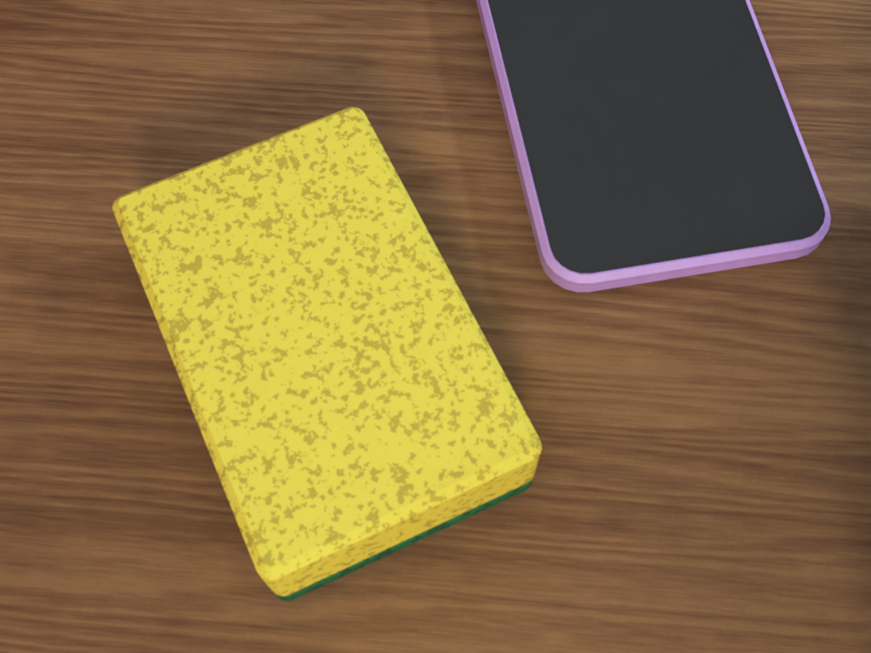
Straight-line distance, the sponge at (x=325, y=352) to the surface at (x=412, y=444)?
I'd say 0.029 m.

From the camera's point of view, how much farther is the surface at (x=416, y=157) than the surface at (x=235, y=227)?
Roughly 0.041 m.

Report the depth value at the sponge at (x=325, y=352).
Its depth is about 0.230 m.

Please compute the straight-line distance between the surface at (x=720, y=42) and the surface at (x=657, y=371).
The distance is about 0.099 m.

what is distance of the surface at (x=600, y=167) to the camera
That's 0.274 m.

